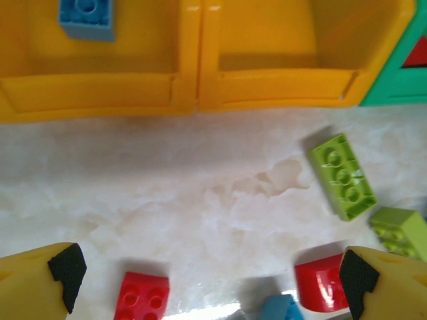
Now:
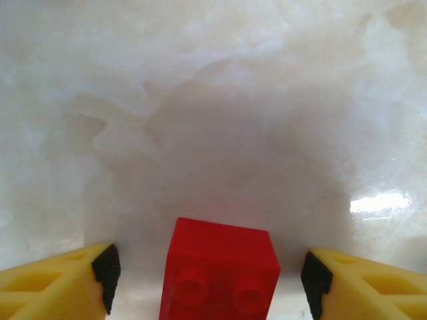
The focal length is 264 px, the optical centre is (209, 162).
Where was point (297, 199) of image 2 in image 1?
[182, 261]
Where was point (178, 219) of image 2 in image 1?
[126, 272]
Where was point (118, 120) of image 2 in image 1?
[103, 224]
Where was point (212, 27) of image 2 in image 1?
[147, 189]
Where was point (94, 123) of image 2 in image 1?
[92, 225]
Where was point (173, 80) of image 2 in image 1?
[130, 208]
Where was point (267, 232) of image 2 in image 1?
[168, 278]
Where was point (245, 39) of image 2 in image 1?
[160, 194]
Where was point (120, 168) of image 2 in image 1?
[101, 246]
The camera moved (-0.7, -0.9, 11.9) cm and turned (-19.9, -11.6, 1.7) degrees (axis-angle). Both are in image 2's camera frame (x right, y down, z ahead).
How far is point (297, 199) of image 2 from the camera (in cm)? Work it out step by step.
In image 1: (182, 261)
Lens distortion: small
Corrected for the turn = (182, 261) rotated by (19.9, 11.6, -1.7) degrees = (238, 165)
Disparity in x = 238 − 297 = -59 px
Pixels from centre = 238 − 209 = 29 px
Depth = (focal length × move right − pixels from centre × move ahead) / disparity = (264 × (-0.7) − 29 × 11.9) / (-59) = (-184.8 − 345.1) / (-59) = -529.9 / (-59) = 9.0 cm
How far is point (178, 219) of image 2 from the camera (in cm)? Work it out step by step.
In image 1: (126, 272)
Lens distortion: small
Corrected for the turn = (126, 272) rotated by (19.9, 11.6, -1.7) degrees = (188, 173)
Disparity in y = 173 − 219 = -46 px
Pixels from centre = 173 − 162 = 11 px
Depth = (focal length × move down − pixels from centre × move ahead) / disparity = (264 × (-0.9) − 11 × 11.9) / (-46) = (-237.6 − 130.9) / (-46) = -368.5 / (-46) = 8.0 cm
